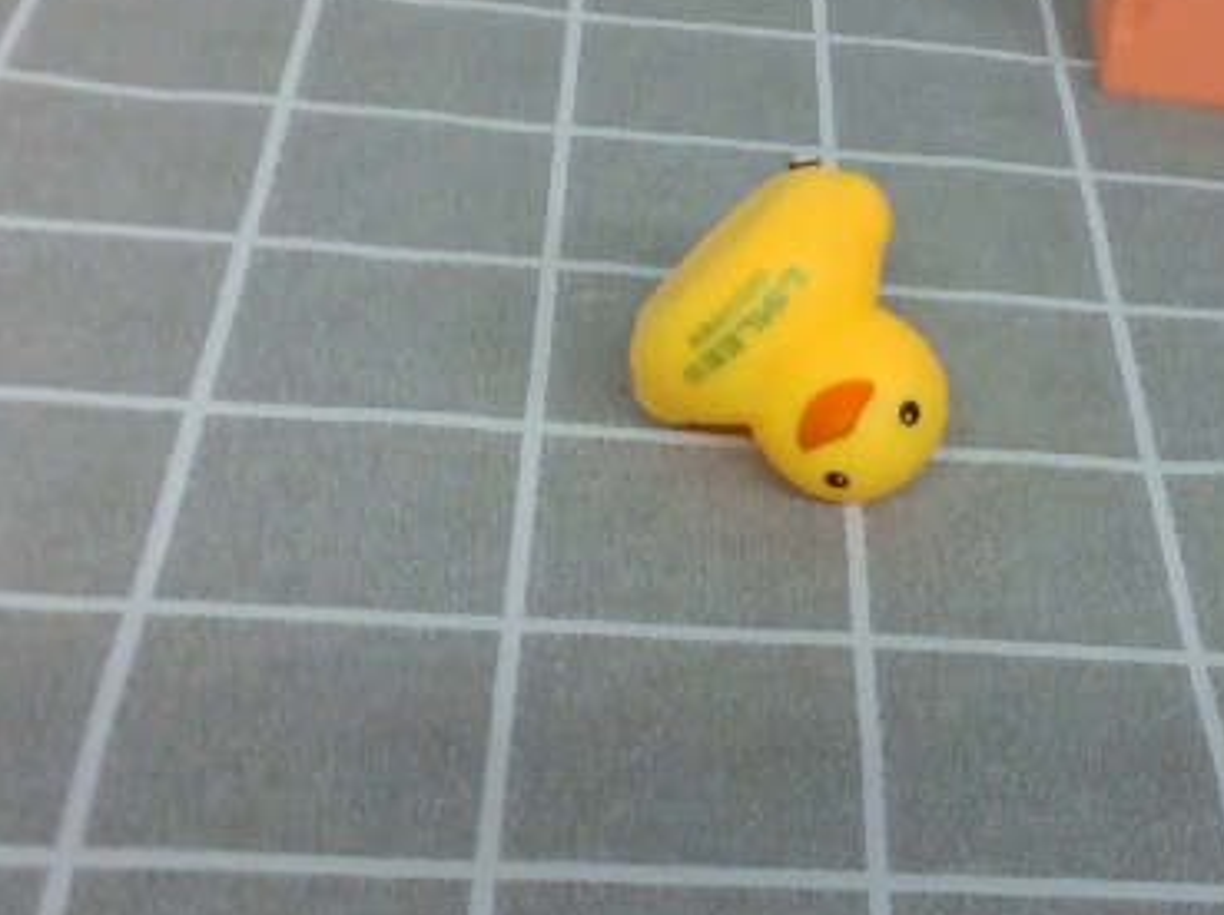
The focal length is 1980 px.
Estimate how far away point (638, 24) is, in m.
0.406
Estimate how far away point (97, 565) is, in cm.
28.1
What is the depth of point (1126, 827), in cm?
26.9
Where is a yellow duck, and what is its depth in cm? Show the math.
Location: (767, 333)
Edges: (682, 259), (947, 389)
Apparent size = sqrt((947 - 682)^2 + (389 - 259)^2) = 295 px
Physical size ≈ 4.6 cm
Distance = focal length * physical size / apparent size = 1980 * 4.6 / 295 = 30.9 cm
